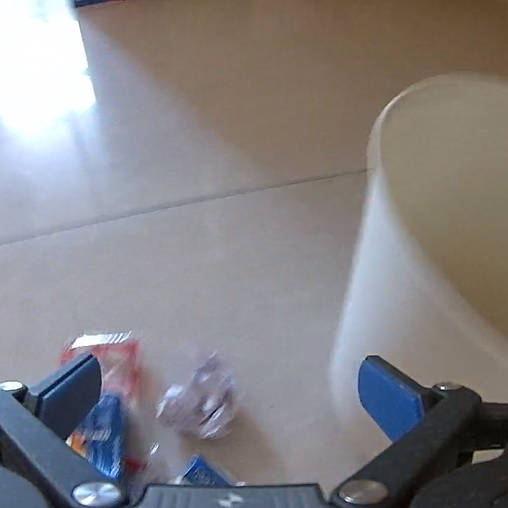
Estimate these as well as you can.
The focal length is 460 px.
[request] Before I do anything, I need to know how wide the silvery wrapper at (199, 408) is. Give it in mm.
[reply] Looks like 69 mm.
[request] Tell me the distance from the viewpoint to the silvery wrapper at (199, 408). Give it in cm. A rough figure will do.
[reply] 39 cm from the camera.
